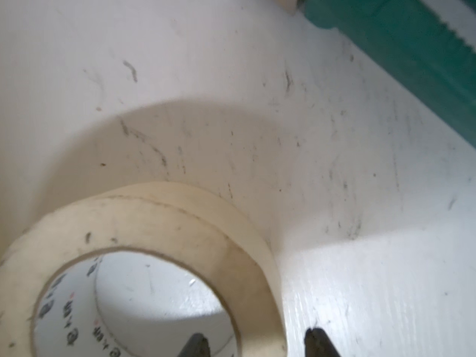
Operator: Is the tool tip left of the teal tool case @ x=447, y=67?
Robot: yes
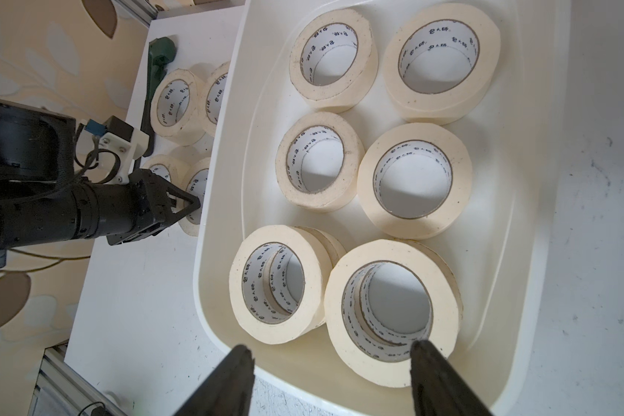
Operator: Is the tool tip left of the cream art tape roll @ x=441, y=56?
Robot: yes
